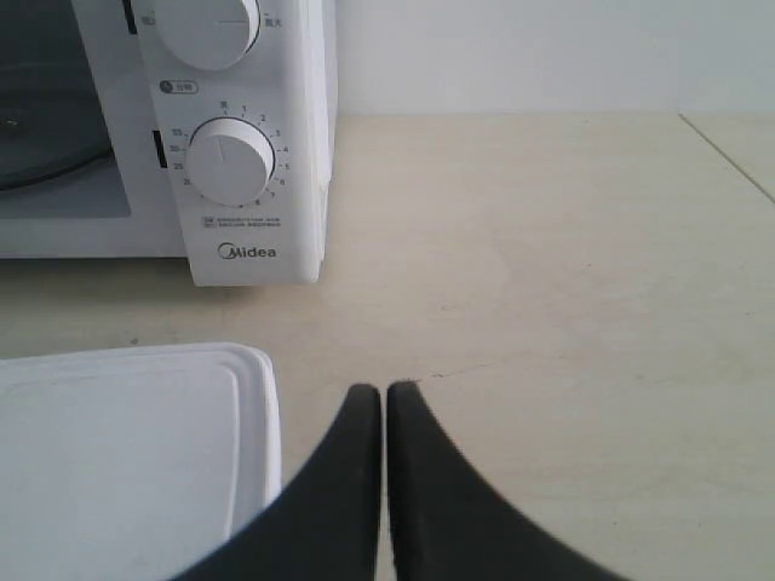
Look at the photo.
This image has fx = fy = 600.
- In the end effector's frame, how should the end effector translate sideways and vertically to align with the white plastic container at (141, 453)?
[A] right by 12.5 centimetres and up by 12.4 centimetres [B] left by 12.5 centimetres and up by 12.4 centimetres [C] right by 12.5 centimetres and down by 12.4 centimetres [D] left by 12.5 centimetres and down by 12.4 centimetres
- D
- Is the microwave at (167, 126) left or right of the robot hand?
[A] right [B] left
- B
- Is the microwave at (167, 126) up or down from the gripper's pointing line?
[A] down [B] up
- B
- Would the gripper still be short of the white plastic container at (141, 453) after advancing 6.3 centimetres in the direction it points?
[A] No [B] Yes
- B
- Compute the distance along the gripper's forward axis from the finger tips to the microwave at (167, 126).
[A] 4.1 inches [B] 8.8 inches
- B
